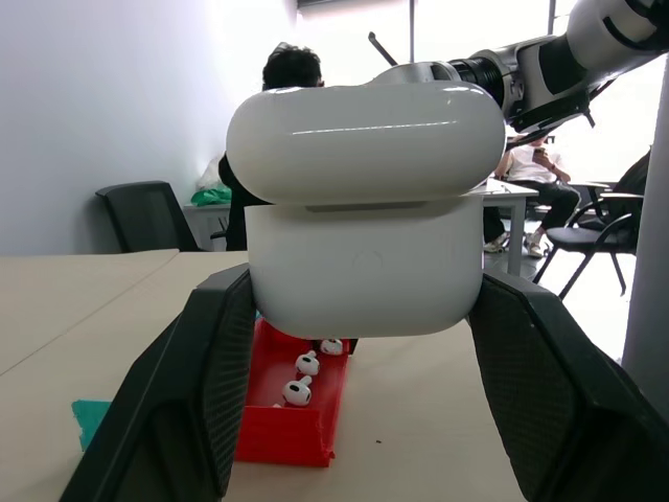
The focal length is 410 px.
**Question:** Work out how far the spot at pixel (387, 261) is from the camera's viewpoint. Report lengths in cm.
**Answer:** 8.5 centimeters

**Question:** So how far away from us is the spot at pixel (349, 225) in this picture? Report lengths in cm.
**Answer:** 8.4 centimeters

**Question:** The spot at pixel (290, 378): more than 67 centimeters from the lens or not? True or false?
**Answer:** false

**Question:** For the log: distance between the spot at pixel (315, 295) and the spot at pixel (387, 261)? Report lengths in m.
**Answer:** 0.017 meters

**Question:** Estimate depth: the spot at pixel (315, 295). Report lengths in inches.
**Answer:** 3.5 inches

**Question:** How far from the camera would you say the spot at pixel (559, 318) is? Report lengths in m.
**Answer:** 0.069 meters

